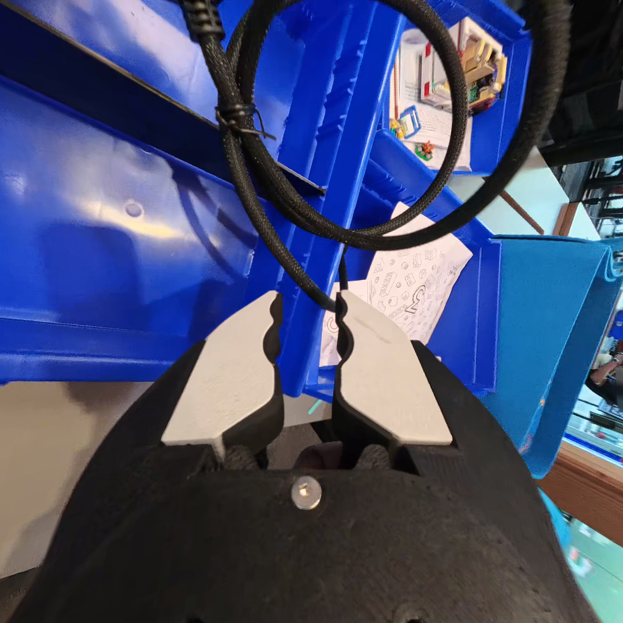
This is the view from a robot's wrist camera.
As seen in the photo, which lies farther from the camera: the spot at [147, 432] or the spot at [133, 399]?
a. the spot at [147, 432]
b. the spot at [133, 399]

b

What's the distance to the spot at [452, 87] from the camera position?
a. 4.9in
b. 2.6in

a

Tell me the distance between the spot at [25, 136] and the spot at [402, 430].
a. 16.7in
b. 9.5in
c. 29.6in

b

How far away from the viewer does the spot at [9, 43] sit?
a. 2.9in
b. 2.0in
c. 4.3in
d. 1.4in

c

